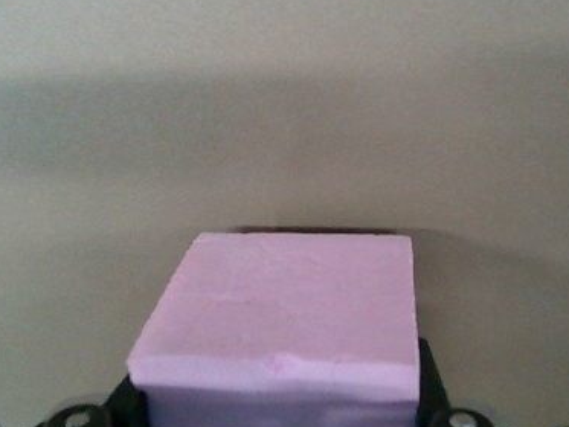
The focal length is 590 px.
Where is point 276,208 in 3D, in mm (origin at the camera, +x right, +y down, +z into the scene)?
(-2, -2, 181)

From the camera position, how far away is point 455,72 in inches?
6.14

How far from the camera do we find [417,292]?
183 mm

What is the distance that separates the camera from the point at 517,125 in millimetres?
158

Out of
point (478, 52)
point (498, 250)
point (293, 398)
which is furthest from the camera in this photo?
point (498, 250)

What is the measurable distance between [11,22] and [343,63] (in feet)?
0.321

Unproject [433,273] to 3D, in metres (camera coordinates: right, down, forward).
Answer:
(0.046, 0.018, 0.180)

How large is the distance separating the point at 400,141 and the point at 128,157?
0.082 meters

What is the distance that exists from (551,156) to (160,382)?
0.117 meters

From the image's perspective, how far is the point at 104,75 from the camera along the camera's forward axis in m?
0.174

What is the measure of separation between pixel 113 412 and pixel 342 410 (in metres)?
0.047

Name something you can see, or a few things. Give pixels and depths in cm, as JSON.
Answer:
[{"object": "pink block", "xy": [279, 362], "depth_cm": 12.2}]

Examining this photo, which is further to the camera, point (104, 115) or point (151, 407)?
point (104, 115)

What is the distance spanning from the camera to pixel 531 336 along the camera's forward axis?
7.17 inches

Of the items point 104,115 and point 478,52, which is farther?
point 104,115

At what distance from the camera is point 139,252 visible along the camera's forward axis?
0.640 ft

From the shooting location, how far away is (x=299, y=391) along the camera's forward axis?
0.121m

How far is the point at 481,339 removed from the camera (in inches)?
7.31
